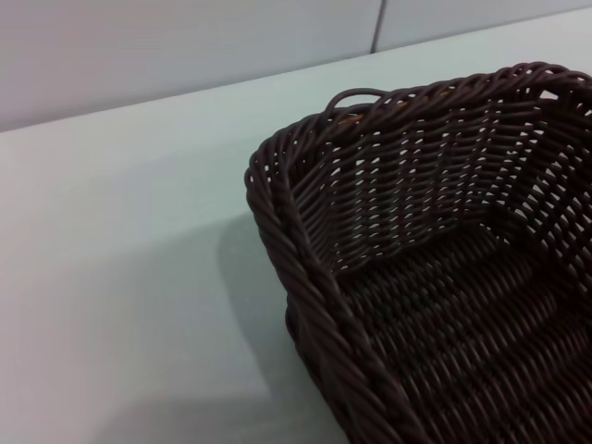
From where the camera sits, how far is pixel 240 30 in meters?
0.420

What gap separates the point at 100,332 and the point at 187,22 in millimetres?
220

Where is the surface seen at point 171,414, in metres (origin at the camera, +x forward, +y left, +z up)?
(0.318, 0.066, -0.107)

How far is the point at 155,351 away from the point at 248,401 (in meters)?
0.063

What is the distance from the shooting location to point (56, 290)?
356mm

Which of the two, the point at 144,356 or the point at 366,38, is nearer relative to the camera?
the point at 144,356

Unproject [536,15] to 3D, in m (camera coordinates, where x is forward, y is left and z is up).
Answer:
(0.542, -0.234, 0.199)

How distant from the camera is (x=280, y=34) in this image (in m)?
0.436

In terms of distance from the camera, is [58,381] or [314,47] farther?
[314,47]

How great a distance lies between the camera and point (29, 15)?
0.364 metres

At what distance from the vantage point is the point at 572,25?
21.60 inches

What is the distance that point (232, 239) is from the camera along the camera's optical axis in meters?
0.387

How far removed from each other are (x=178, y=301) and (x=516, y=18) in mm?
410

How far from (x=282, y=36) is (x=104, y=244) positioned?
8.16 inches

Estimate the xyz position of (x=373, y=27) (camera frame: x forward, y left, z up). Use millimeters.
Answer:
(467, -69, 163)

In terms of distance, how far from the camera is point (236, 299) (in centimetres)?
36.2

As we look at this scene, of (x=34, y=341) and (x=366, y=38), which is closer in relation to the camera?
(x=34, y=341)

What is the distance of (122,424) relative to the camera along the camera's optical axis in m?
0.313

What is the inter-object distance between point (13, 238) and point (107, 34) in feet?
0.504

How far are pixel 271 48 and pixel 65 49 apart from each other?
15.1 cm

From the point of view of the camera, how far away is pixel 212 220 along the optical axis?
39.5 cm
